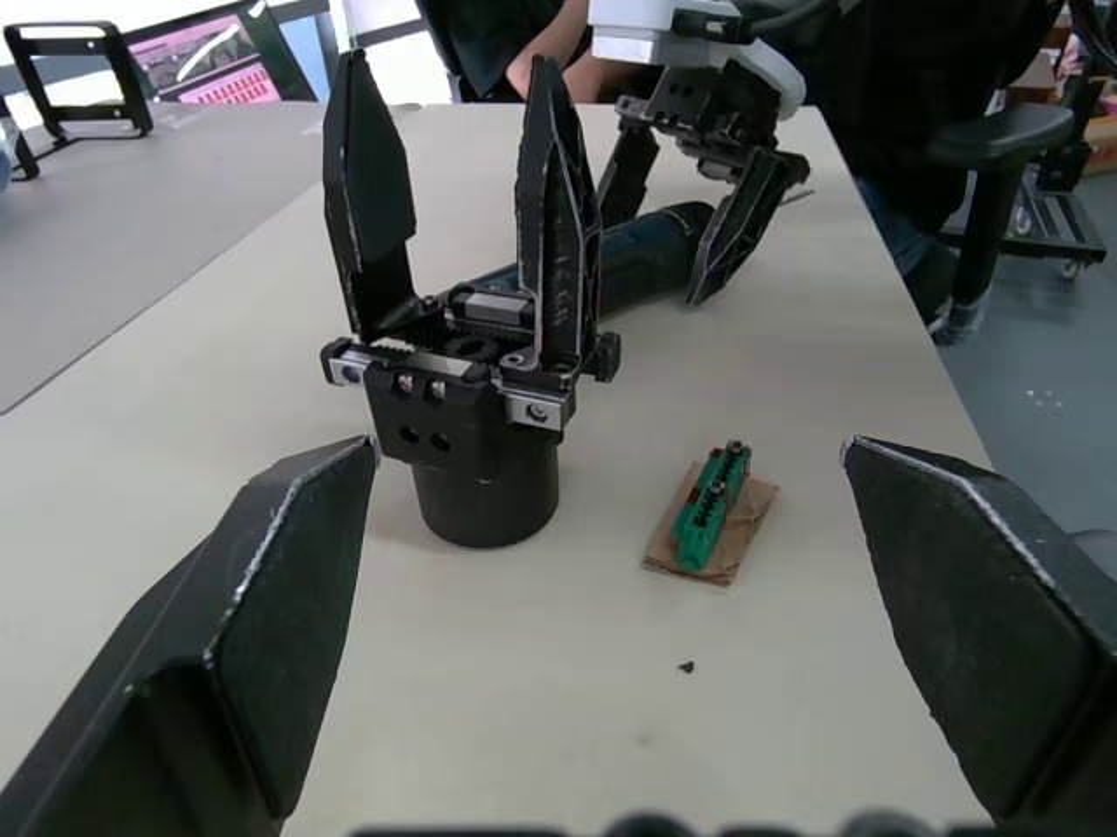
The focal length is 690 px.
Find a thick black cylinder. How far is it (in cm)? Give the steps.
Position in the image: (472, 513)
Endpoints: (420, 512), (556, 490)
Size in pixels = sqrt((556 - 420)**2 + (512 - 490)**2) = 138 px
Physical size ~ 4.3 cm
Depth = focal length * physical size / size in pixels = 690 * 4.3 / 138 = 21.5 cm
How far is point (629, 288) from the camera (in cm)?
32.3
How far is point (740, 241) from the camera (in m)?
0.33
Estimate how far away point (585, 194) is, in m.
0.16
